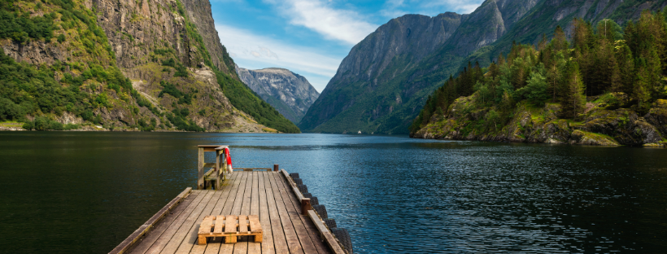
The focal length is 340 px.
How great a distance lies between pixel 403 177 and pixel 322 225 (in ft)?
111

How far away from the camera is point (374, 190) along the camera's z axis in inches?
1405

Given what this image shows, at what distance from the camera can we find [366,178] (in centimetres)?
4450

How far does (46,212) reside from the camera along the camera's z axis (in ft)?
76.7

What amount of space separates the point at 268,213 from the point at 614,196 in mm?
31804

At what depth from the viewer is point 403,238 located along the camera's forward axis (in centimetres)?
2005

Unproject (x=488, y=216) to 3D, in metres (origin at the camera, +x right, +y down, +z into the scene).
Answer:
(11.36, 6.53, 24.92)

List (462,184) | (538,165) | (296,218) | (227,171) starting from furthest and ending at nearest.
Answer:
(538,165), (462,184), (227,171), (296,218)

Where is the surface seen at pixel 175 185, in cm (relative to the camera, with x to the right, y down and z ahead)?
(-1681, 618, 3612)

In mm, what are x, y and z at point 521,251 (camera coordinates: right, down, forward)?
(9856, 6493, 17797)

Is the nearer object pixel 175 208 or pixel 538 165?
pixel 175 208

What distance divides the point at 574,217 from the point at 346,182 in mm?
23142

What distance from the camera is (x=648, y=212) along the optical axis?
987 inches

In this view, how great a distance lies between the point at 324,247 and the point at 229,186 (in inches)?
629

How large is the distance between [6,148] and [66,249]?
249 feet

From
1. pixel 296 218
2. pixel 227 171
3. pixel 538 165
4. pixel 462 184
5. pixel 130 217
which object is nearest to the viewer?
pixel 296 218

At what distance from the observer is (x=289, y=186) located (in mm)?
25375

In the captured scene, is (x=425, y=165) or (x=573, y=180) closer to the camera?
(x=573, y=180)

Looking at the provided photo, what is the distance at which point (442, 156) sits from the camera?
73.1 meters

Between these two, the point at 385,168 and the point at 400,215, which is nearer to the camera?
the point at 400,215

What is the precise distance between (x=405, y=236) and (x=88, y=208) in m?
23.1

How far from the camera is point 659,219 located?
23.1m

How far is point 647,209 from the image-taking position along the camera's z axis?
84.7 ft
